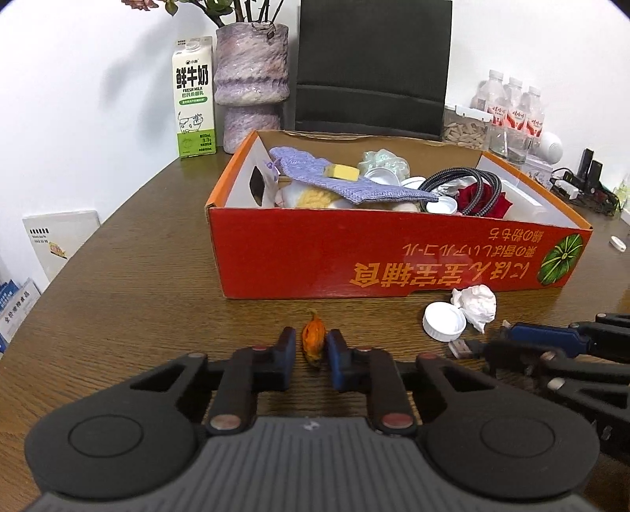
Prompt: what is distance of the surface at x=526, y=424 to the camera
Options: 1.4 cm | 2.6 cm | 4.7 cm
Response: 4.7 cm

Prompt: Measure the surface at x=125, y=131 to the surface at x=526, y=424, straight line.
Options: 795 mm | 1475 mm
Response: 795 mm

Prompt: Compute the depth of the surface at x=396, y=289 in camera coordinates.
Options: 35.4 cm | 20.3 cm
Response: 20.3 cm

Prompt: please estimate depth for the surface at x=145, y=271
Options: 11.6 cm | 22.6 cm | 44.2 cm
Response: 22.6 cm

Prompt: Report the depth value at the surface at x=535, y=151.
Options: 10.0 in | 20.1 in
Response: 20.1 in

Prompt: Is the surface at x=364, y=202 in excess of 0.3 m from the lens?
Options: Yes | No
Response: No

